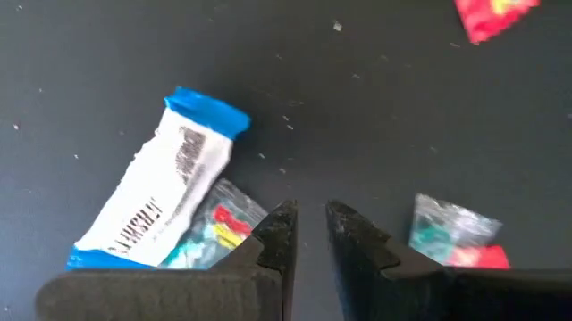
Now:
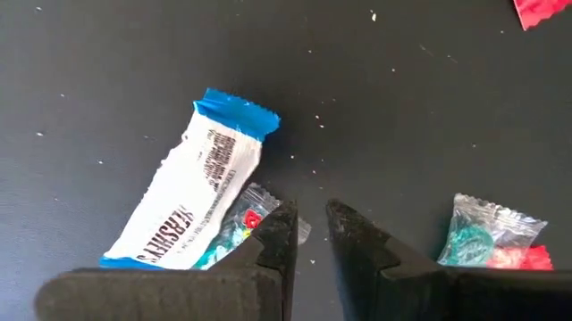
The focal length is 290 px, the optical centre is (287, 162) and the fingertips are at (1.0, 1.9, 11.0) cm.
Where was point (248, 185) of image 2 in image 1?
[218, 181]
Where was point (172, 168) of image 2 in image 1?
[145, 162]
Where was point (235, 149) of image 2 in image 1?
[205, 145]
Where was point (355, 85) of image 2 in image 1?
[321, 89]
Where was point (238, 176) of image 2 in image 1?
[208, 172]
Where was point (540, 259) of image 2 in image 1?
[497, 257]
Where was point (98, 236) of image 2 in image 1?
[69, 227]
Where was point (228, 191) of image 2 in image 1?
[198, 186]
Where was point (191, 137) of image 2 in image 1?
[163, 132]
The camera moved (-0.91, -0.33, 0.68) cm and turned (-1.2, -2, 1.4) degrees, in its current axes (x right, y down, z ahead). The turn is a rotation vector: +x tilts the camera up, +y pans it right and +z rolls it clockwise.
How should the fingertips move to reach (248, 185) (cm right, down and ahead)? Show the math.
Same point in image 1: (218, 181)
Lens distortion: small
Without the rotation = (218, 181) rotated by (1.2, 2, -1.4) degrees = (229, 176)
Parallax in x = 229 − 248 = -19 px
Pixels from centre = 229 − 287 = -58 px
Depth = (focal length × move right − pixels from centre × move ahead) ÷ parallax = (290 × (-0.91) − (-58) × 0.68) ÷ (-19) = (-263.9 − (-39.44)) ÷ (-19) = -224.46 ÷ (-19) = 11.8 cm
Right of the camera = (x − centre x) × depth ÷ focal length = (248 − 287) × 11.8 ÷ 290 = -1.6 cm
Down from the camera = (y − centre y) × depth ÷ focal length = (185 − 162) × 11.8 ÷ 290 = 0.9 cm
Offset = (right, down, depth) − fingertips = (-1.6, 0.9, 11.8) − (1.0, 1.9, 11.0) = (-2.6, -1.0, 0.8) cm
Between the fingers? maybe
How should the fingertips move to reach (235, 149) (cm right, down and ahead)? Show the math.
Same point in image 1: (205, 145)
Lens distortion: small
Without the rotation = (205, 145) rotated by (1.2, 2, -1.4) degrees = (215, 141)
Parallax in x = 215 − 235 = -20 px
Pixels from centre = 215 − 287 = -72 px
Depth = (focal length × move right − pixels from centre × move ahead) ÷ parallax = (290 × (-0.91) − (-72) × 0.68) ÷ (-20) = (-263.9 − (-48.96)) ÷ (-20) = -214.94 ÷ (-20) = 10.7 cm
Right of the camera = (x − centre x) × depth ÷ focal length = (235 − 287) × 10.7 ÷ 290 = -1.9 cm
Down from the camera = (y − centre y) × depth ÷ focal length = (149 − 162) × 10.7 ÷ 290 = -0.5 cm
Offset = (right, down, depth) − fingertips = (-1.9, -0.5, 10.7) − (1.0, 1.9, 11.0) = (-2.9, -2.4, -0.3) cm
Between the fingers? no
